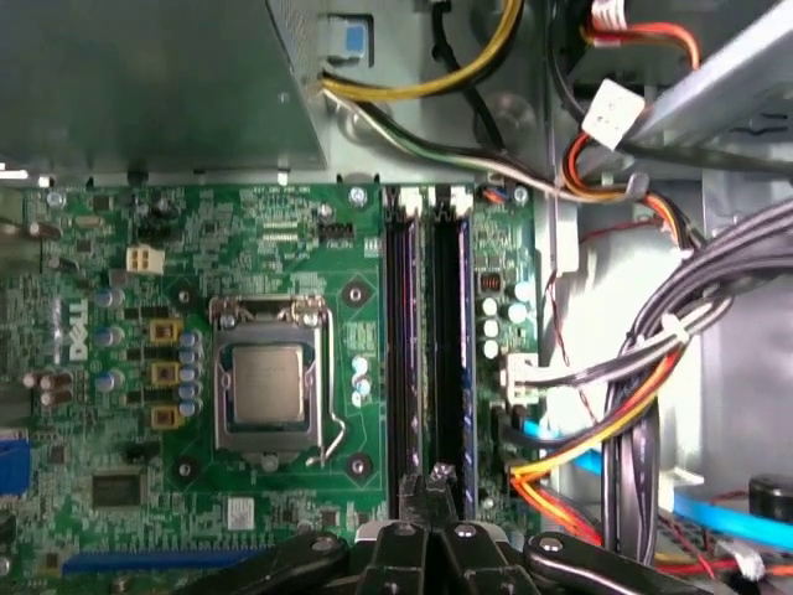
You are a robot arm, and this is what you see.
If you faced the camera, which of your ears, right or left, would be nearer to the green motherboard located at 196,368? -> Right.
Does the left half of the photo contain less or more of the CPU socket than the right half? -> More.
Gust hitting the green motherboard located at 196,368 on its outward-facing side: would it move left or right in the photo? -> Right.
